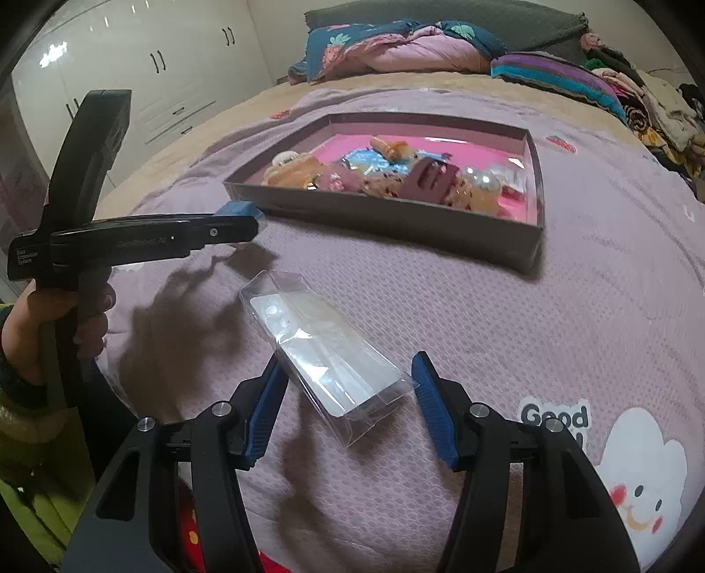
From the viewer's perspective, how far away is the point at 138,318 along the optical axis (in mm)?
202

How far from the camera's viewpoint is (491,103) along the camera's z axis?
423 mm

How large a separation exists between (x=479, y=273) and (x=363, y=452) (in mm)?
129

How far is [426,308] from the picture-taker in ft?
0.515

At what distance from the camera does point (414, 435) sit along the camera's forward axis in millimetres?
113

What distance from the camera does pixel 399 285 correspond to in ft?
0.562

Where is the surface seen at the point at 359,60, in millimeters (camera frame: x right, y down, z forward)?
(45, -1099, 952)

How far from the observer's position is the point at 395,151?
26.8 cm

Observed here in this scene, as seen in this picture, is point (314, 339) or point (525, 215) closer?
point (314, 339)

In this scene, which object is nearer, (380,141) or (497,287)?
(497,287)

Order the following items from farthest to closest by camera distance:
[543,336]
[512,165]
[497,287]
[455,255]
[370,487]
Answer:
[512,165], [455,255], [497,287], [543,336], [370,487]

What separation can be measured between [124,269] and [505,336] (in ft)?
1.422

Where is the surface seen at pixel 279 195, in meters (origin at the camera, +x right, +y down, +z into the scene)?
(-0.063, -0.084, 0.224)

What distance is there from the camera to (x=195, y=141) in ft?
2.457

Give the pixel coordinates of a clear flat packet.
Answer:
(328, 357)

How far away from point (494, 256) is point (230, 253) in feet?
0.721

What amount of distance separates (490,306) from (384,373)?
90 millimetres

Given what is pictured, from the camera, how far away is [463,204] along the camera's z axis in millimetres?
183
